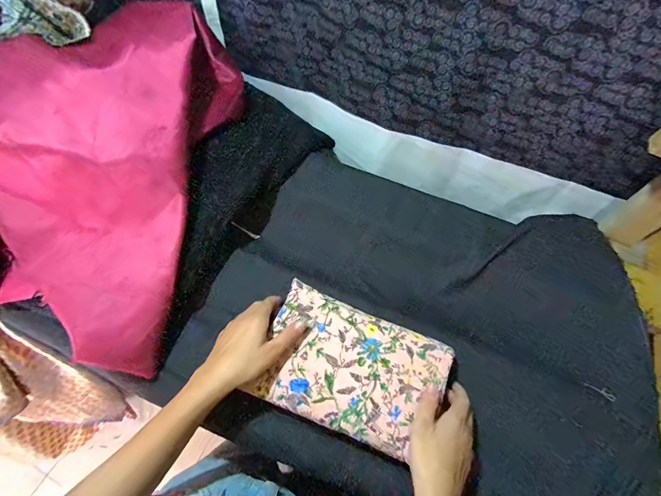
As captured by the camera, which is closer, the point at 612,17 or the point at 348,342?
the point at 348,342

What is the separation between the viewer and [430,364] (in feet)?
1.411

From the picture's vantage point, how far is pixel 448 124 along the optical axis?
26.92 inches

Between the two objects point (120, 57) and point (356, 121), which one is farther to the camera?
point (356, 121)

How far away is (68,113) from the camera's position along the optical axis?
0.415 m

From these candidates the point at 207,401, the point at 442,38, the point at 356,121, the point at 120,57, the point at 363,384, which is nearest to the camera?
the point at 207,401

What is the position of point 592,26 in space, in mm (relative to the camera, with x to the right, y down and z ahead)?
(375, -317, 499)

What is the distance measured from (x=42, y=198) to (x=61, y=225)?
3.9 cm

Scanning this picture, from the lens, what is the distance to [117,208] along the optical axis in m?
0.433

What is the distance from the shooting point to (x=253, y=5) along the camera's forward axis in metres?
0.661

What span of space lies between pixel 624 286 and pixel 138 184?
2.400 feet

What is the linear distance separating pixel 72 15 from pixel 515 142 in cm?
77.1

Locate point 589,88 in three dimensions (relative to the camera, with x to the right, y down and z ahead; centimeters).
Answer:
(41.6, -25.7, 56.3)

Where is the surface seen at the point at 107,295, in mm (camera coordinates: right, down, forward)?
(-288, 62, 433)

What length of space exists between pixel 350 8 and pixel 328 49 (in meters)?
0.097

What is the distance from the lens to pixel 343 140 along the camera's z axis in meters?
0.832

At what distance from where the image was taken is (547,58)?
55.0 cm

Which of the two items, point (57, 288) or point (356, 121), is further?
point (356, 121)

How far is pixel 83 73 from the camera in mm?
442

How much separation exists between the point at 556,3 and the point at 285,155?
1.494ft

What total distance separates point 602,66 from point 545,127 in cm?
11.8

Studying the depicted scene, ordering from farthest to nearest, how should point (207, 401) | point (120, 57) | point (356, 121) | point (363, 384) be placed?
1. point (356, 121)
2. point (120, 57)
3. point (363, 384)
4. point (207, 401)

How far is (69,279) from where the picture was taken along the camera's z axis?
0.428 metres
